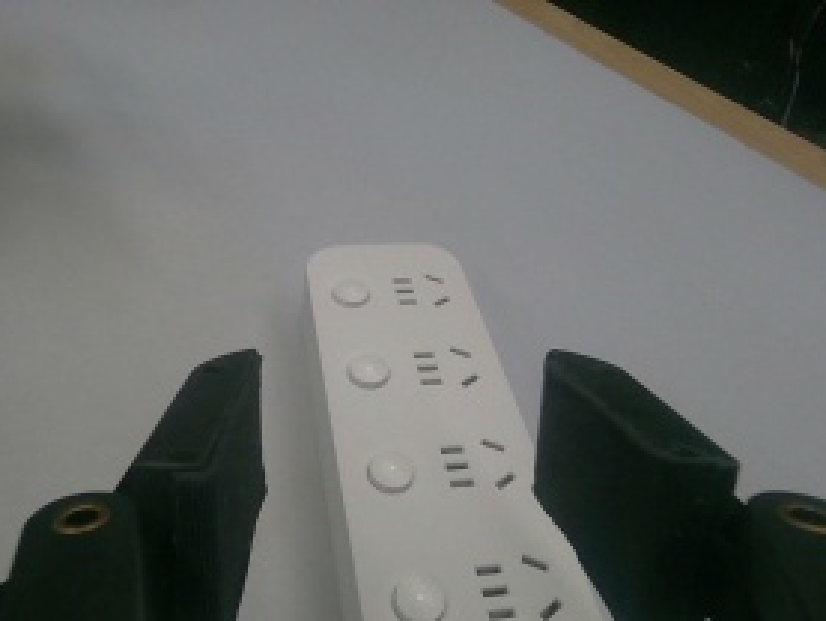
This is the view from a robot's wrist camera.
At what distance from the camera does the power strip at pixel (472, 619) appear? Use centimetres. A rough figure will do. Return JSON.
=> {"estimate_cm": 18}
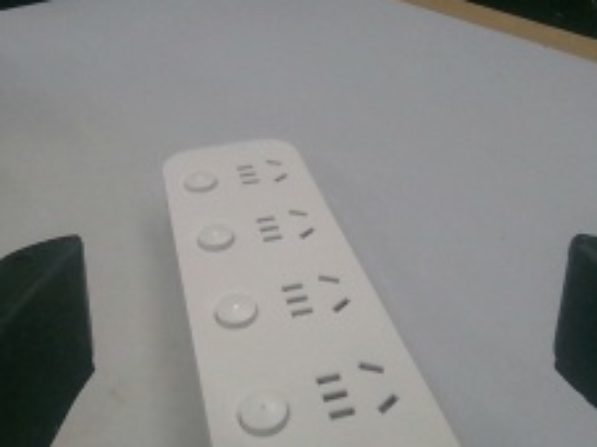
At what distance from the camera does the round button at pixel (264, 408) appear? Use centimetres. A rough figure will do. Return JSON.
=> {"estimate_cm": 17}
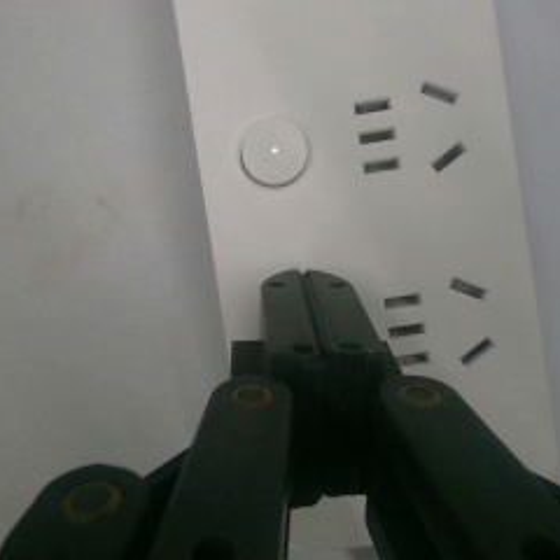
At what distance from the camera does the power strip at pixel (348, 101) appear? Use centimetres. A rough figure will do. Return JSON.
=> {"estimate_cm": 11}
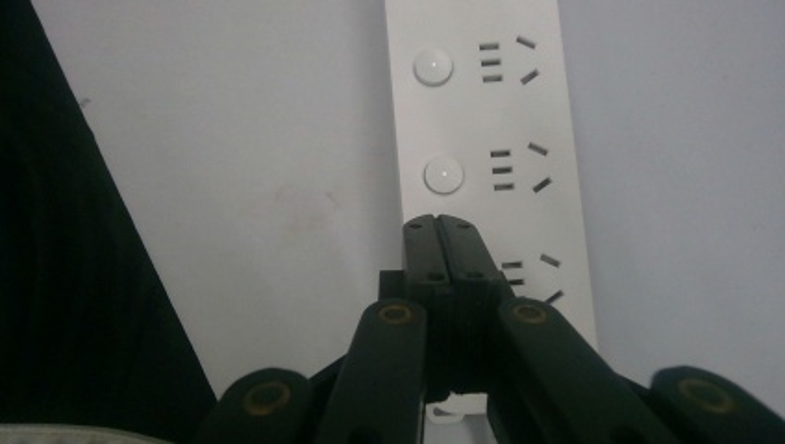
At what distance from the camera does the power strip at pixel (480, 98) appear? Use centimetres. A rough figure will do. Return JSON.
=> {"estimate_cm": 15}
